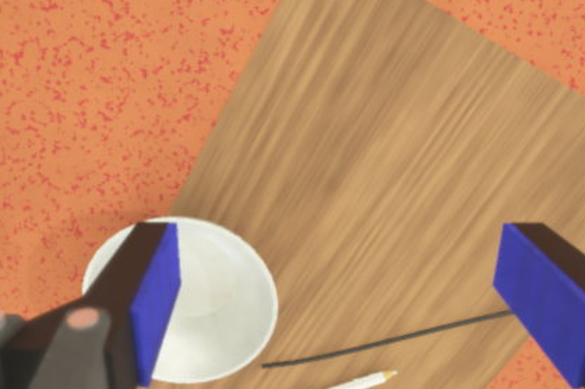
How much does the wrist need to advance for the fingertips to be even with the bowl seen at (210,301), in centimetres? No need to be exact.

20 centimetres

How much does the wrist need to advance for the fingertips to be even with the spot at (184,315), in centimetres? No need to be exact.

20 centimetres

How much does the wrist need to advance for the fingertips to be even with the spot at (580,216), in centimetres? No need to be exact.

20 centimetres

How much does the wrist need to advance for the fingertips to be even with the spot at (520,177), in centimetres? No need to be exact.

20 centimetres

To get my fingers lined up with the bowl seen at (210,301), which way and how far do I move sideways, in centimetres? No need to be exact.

left: 6 centimetres

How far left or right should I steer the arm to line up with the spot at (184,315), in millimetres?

left: 82 millimetres

